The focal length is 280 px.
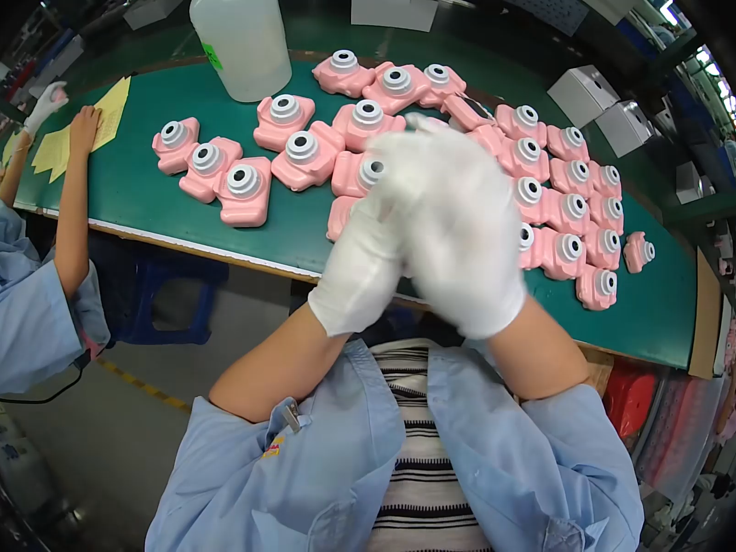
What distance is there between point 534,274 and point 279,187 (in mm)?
328

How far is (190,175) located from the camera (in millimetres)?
272

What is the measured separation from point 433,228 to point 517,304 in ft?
0.295

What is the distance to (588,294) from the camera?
29.9cm

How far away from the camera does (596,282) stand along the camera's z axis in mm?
292

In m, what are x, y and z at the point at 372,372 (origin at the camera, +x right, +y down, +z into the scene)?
(0.005, 0.101, 0.285)

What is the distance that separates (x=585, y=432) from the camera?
0.570ft

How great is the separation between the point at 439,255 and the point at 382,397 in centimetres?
15.4

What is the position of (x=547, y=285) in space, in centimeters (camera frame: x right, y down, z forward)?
(23.6, 0.9, 31.7)

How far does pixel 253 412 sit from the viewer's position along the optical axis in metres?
0.243

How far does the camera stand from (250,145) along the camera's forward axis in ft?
0.979

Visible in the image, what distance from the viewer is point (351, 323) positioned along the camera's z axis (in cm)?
21.0

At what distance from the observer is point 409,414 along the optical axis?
0.734 ft

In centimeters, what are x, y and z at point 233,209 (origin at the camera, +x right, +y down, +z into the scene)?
(-14.1, -7.2, 27.1)

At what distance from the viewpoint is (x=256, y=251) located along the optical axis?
297 millimetres
